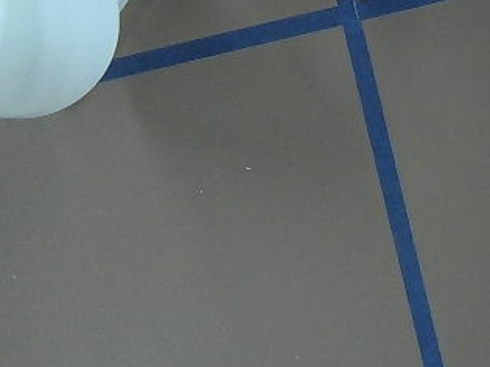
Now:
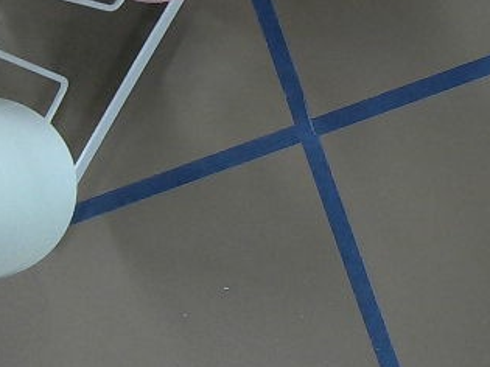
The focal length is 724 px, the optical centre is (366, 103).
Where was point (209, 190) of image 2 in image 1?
[240, 65]
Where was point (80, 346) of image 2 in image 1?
[87, 213]
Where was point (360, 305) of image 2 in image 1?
[386, 199]
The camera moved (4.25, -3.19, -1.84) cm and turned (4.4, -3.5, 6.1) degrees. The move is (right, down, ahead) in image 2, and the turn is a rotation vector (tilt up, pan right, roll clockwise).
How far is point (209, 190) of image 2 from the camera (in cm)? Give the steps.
Same point in image 1: (240, 65)
Lens distortion: small
With the camera's turn undone = (240, 65) rotated by (-4.4, 3.5, -6.1) degrees = (285, 132)
Shift in x = 285 - 209 = 76 px
Pixels from centre = 285 - 366 = -81 px
Depth = (focal length * move right - pixels from centre * move ahead) / shift = (724 * 4.25 - (-81) * (-1.84)) / 76 = (3077 - 149.04) / 76 = 2927.96 / 76 = 38.5 cm
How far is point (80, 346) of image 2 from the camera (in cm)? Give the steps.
Same point in image 1: (87, 213)
Lens distortion: small
With the camera's turn undone = (87, 213) rotated by (-4.4, 3.5, -6.1) degrees = (149, 294)
Shift in x = 149 - 80 = 69 px
Pixels from centre = 149 - 366 = -217 px
Depth = (focal length * move right - pixels from centre * move ahead) / shift = (724 * 4.25 - (-217) * (-1.84)) / 69 = (3077 - 399.28) / 69 = 2677.72 / 69 = 38.8 cm
